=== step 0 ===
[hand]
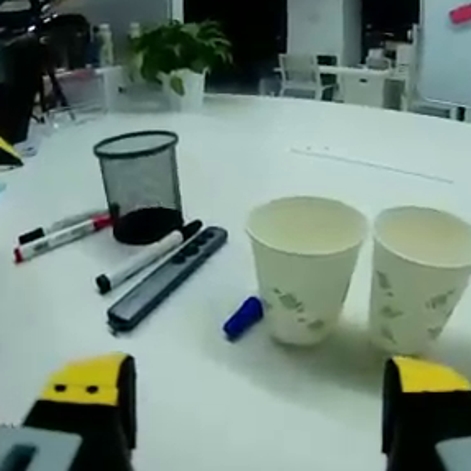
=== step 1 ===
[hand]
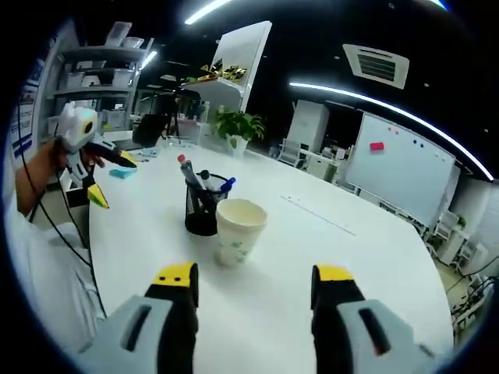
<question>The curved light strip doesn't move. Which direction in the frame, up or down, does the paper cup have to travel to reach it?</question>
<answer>up</answer>
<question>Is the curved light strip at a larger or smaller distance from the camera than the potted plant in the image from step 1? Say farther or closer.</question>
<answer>farther</answer>
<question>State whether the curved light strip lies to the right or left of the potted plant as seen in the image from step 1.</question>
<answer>right</answer>
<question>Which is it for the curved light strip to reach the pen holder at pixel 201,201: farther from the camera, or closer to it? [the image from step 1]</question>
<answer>closer</answer>
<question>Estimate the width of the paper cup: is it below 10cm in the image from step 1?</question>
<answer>yep</answer>
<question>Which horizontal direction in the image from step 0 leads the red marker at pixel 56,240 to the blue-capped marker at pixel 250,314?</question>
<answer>right</answer>
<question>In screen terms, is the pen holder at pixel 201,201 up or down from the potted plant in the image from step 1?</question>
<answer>down</answer>
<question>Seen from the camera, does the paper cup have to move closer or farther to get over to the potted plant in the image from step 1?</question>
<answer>farther</answer>
